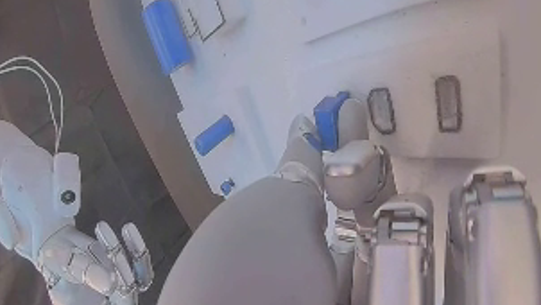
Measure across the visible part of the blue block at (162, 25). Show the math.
Real size ≈ 5.8 cm
Edges: (154, 3), (179, 66)
Size in pixels = √((179 - 154)² + (66 - 3)²) = 68 px
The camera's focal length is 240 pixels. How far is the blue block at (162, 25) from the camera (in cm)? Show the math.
Distance = focal length × real size / size in pixels = 240 × 5.8 / 68 = 20.5 cm
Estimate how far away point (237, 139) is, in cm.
22.0
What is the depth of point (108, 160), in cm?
81.9
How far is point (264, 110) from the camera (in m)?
0.192
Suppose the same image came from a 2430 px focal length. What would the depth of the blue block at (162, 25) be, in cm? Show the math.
Distance = focal length × real size / size in pixels = 2430 × 5.8 / 68 = 207.3 cm
